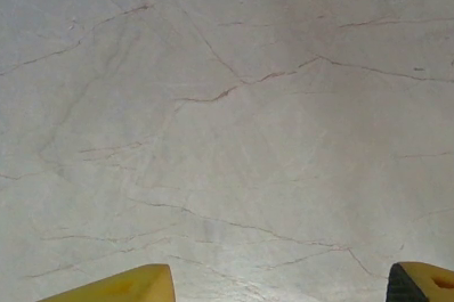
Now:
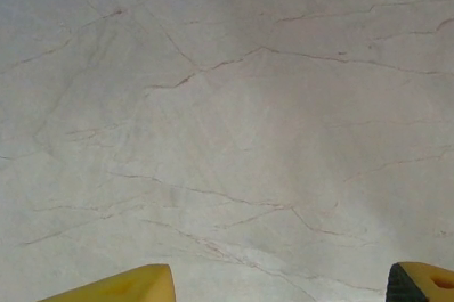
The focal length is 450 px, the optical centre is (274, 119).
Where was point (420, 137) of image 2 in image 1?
out of view
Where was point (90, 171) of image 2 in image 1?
[108, 197]
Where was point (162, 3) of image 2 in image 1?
out of view
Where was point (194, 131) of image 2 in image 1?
[234, 155]
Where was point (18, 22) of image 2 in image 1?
[20, 14]
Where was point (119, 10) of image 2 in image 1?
[144, 5]
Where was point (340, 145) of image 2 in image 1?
[410, 178]
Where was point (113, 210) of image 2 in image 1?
[135, 243]
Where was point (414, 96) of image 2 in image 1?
out of view
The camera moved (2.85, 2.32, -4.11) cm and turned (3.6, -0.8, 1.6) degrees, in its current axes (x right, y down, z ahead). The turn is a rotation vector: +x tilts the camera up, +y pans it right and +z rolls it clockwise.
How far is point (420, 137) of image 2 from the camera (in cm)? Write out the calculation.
Match in image 1: out of view, so can't triangulate
Estimated depth ≈ 22.9 cm
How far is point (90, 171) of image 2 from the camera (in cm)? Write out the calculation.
Match in image 1: (108, 197)
Lens distortion: small
With the camera's turn undone = (108, 197) rotated by (-3.6, 0.8, -1.6) degrees = (116, 231)
Shift in y = 231 − 171 = 60 px
Pixels from centre = 231 − 119 = 112 px
Depth = (focal length × move down − pixels from centre × move ahead) ÷ shift = (450 × 2.32 − 112 × (-4.11)) ÷ 60 = (1044 − (-460.32)) ÷ 60 = 1504.32 ÷ 60 = 25.1 cm
